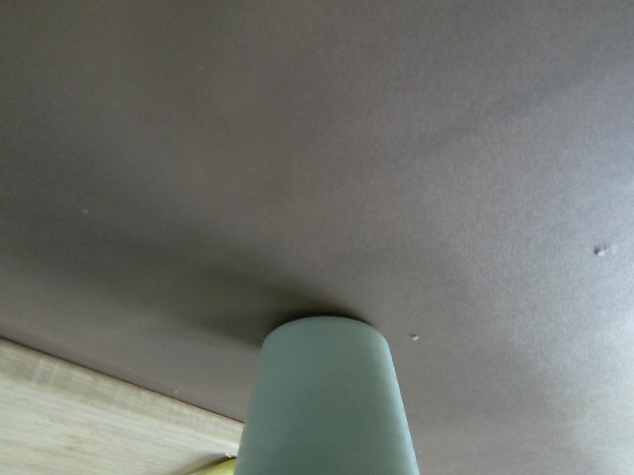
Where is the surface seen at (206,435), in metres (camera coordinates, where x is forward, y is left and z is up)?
(0.284, 0.069, -0.124)

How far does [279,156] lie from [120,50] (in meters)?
0.04

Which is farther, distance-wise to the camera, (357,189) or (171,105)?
(357,189)

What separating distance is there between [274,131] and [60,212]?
7.7cm

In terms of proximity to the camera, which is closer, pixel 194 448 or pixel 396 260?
pixel 396 260

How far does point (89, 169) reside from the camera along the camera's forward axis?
5.12 inches

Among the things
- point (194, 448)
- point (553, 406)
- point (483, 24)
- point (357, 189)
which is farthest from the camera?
point (194, 448)

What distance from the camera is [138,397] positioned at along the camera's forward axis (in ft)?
0.84

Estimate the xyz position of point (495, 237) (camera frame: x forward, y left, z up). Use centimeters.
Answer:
(15.1, -5.9, 0.0)

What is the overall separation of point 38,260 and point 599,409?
31.4 cm

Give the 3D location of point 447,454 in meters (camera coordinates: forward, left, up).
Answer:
(0.369, -0.104, -0.177)

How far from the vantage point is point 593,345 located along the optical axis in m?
0.21

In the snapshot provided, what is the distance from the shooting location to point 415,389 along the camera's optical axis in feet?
0.85

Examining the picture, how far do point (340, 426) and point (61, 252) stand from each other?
0.373ft

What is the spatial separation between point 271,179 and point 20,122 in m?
0.07

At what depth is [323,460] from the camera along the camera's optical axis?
143mm

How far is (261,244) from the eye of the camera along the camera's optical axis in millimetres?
156

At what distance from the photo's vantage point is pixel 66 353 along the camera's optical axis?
0.746ft

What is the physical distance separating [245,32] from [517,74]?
0.204 feet

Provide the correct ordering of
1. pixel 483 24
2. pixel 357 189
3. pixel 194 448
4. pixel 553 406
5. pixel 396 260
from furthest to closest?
pixel 194 448, pixel 553 406, pixel 396 260, pixel 357 189, pixel 483 24

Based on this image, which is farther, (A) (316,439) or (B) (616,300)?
(B) (616,300)

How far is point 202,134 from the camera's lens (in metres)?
0.12

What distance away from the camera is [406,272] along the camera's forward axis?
0.552 feet
